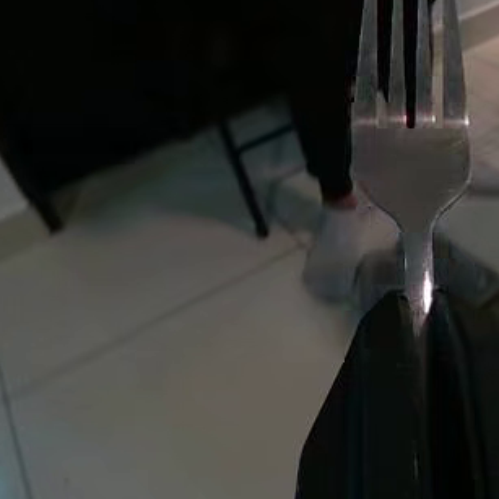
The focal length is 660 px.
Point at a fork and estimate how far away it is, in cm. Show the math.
Location: (412, 168)
Edges: (354, 150), (469, 146)
Size in the image = √((469 - 354)² + (150 - 146)²) = 115 px
Real size ≈ 2.2 cm
Distance = focal length × real size / size in the image = 660 × 2.2 / 115 = 12.6 cm
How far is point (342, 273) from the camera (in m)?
1.078
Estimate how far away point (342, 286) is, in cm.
106.8
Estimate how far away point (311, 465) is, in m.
0.074
